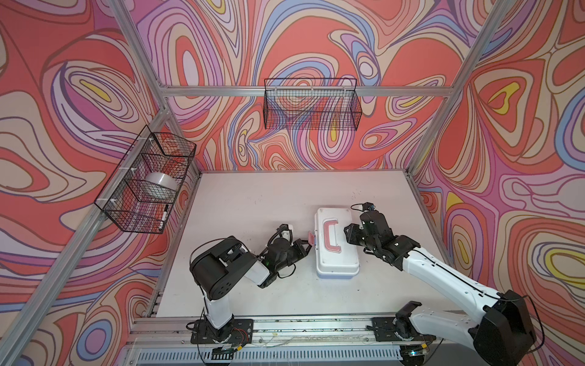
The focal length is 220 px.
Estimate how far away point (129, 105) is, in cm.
77.1
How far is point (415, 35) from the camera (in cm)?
80.5
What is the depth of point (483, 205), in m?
0.79
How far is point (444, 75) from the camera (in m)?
0.90
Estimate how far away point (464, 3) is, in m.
0.73
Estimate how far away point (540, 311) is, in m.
0.61
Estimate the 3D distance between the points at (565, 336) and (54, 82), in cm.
138.0
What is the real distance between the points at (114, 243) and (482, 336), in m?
0.97
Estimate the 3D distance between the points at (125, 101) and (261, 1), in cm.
56.2
